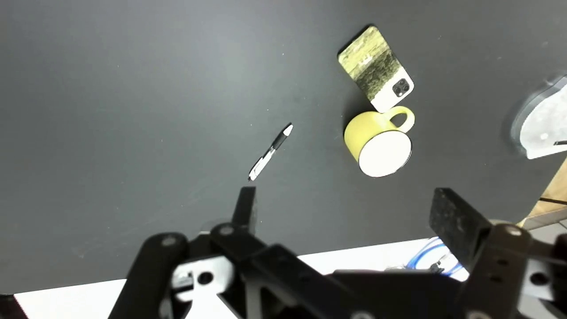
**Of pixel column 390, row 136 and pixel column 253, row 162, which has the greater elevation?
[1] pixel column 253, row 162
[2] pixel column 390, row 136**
[2] pixel column 390, row 136

